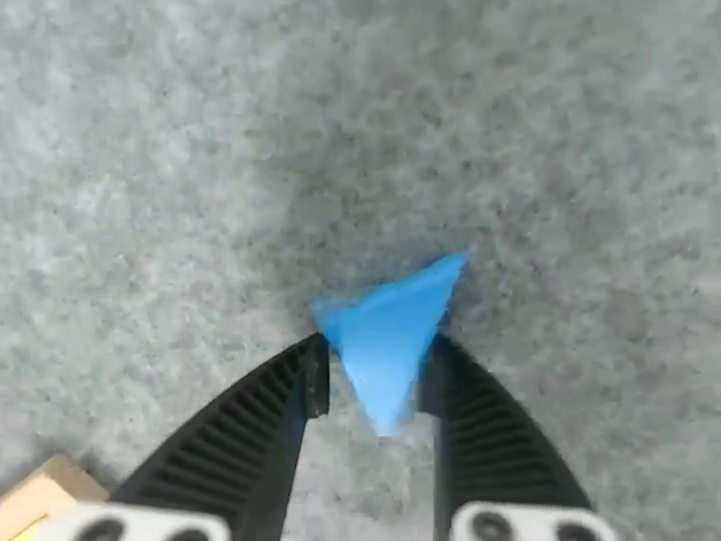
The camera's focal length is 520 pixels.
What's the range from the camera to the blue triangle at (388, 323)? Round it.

The blue triangle at (388, 323) sits about 10 centimeters away.

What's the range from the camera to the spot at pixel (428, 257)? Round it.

The spot at pixel (428, 257) sits about 11 centimeters away.

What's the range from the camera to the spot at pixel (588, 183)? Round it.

The spot at pixel (588, 183) sits about 10 centimeters away.

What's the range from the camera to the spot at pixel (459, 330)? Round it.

The spot at pixel (459, 330) sits about 11 centimeters away.

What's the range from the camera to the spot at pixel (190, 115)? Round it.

The spot at pixel (190, 115) sits about 10 centimeters away.

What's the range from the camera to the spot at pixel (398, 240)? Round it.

The spot at pixel (398, 240) sits about 11 centimeters away.

